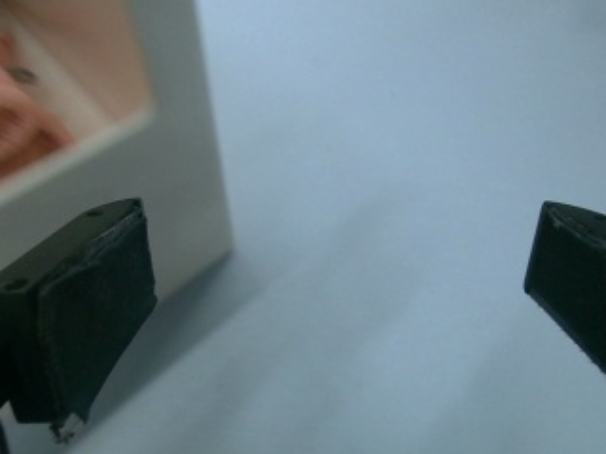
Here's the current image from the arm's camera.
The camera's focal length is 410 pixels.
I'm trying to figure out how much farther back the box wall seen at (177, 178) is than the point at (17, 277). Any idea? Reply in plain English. 6.7 cm behind.
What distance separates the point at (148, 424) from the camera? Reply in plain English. 14.3 cm, roughly.
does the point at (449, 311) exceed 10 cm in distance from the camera Yes
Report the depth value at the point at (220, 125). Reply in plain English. 21.6 cm, roughly.
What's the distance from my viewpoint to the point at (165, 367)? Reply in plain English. The point at (165, 367) sits about 15.4 cm away.
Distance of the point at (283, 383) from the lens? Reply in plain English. I'd say 15.4 cm.
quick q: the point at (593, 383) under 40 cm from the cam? Yes
